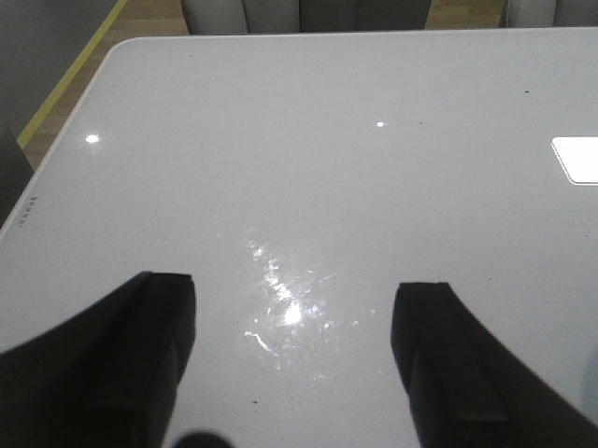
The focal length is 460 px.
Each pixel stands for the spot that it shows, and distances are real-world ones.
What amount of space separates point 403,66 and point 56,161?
49.3 centimetres

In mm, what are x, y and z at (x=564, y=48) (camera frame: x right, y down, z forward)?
(402, -236, 701)

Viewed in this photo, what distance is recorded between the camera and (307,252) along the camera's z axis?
45.6cm

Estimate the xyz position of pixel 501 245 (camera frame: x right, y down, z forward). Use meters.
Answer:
(0.198, 0.041, 0.452)

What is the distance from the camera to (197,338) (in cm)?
39.9

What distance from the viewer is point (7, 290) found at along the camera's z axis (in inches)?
17.40

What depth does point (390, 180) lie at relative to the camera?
52.1cm

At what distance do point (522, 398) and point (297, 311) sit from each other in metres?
0.346

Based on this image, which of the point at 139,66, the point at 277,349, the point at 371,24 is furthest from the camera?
the point at 371,24

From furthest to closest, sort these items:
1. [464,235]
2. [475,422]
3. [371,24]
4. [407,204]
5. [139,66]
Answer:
1. [371,24]
2. [139,66]
3. [407,204]
4. [464,235]
5. [475,422]

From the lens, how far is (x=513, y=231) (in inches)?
18.23

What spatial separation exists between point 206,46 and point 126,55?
0.128m

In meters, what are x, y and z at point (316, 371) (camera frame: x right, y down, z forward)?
(0.013, 0.137, 0.374)

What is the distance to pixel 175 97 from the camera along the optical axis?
2.148ft

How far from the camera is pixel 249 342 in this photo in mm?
394

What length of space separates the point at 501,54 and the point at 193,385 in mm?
628

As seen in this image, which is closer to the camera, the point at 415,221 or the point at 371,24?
the point at 415,221

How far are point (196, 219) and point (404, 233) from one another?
21.9 cm

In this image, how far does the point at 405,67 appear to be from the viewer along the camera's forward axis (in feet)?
2.242

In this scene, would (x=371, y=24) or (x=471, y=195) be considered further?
(x=371, y=24)

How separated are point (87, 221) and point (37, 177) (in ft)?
0.361

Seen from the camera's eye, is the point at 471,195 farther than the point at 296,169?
No

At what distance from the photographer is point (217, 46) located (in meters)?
0.751
